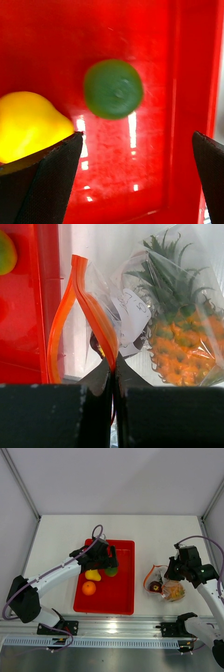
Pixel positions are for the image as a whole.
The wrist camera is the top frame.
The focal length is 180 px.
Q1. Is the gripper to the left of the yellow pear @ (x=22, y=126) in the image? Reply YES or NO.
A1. NO.

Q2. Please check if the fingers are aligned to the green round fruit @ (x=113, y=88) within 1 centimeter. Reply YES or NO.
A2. NO.

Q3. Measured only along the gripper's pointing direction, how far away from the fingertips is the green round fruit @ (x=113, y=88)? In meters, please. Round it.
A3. That'd be 0.07 meters.

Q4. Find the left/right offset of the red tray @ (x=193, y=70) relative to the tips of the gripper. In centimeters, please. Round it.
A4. Approximately 8 centimeters right.

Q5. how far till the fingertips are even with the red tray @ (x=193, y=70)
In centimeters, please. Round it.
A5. Looks like 12 centimeters.

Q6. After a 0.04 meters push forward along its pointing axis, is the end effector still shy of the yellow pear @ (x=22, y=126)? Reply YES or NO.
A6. NO.

